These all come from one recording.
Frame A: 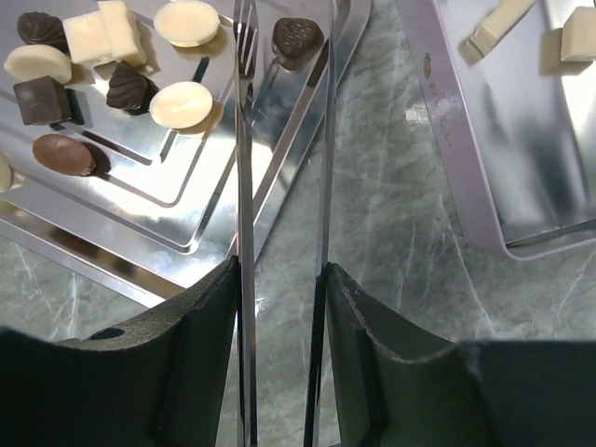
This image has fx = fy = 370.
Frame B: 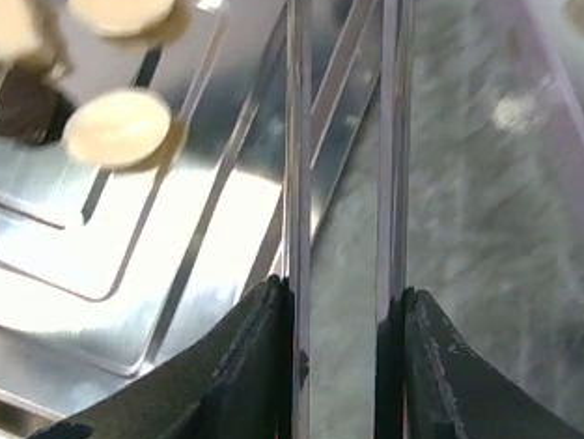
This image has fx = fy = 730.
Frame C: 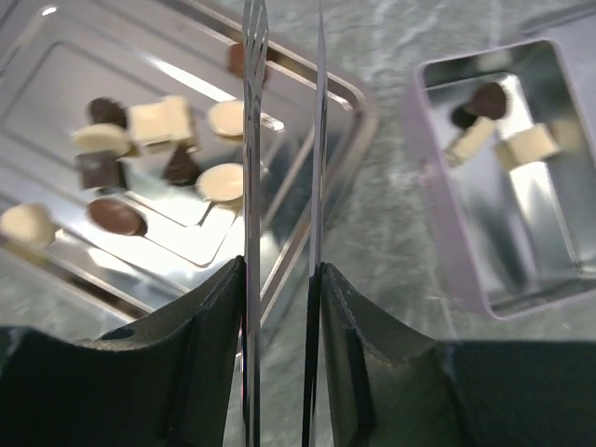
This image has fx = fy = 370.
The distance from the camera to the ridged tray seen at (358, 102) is 29.7 centimeters.
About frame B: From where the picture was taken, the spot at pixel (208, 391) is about 9.2 centimeters away.
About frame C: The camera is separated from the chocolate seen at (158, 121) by 27.0 centimeters.
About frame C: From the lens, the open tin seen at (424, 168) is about 28.1 centimeters away.
